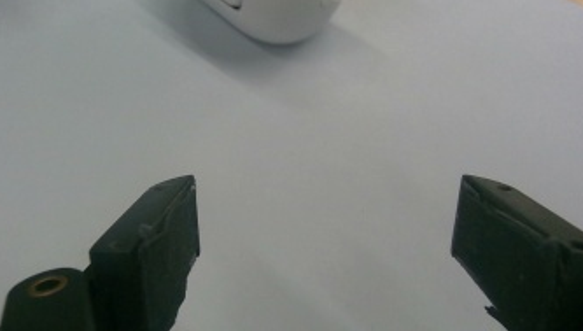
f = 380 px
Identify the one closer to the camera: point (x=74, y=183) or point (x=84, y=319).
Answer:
point (x=84, y=319)
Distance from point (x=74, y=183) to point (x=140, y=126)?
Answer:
roughly 4.6 cm
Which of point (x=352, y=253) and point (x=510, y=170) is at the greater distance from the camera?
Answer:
point (x=510, y=170)
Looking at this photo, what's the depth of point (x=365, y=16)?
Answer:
roughly 28.5 cm
